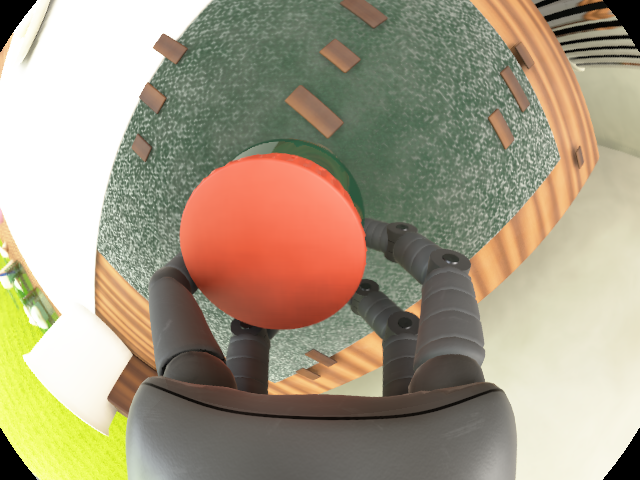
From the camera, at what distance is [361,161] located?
0.596ft

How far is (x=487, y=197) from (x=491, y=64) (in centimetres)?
14.4

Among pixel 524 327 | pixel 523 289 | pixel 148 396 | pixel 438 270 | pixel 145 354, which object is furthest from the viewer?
pixel 523 289

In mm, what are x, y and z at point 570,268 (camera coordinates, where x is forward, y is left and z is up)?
(567, -1189, -135)

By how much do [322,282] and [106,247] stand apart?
14.47 inches

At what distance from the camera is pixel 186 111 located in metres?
0.161

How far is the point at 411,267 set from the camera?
8.8cm

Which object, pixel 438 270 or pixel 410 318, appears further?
pixel 410 318

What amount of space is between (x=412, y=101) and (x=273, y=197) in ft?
0.552

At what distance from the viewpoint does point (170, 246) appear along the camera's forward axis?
226 mm

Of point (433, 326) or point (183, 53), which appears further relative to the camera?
point (183, 53)

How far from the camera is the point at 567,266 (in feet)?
1.927

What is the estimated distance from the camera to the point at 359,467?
17 millimetres

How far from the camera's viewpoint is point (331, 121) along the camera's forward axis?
0.541 feet

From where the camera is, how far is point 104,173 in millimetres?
184

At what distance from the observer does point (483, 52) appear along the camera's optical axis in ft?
0.395

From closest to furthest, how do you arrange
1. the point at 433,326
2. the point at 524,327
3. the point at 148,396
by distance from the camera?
the point at 148,396 < the point at 433,326 < the point at 524,327

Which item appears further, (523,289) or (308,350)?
(523,289)

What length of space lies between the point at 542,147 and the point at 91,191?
0.593m

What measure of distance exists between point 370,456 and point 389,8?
25.8 cm

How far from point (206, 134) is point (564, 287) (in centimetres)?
132.3

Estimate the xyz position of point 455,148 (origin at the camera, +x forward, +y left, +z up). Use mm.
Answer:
(170, -126, 85)

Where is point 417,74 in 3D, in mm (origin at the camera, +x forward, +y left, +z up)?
(143, -84, 143)
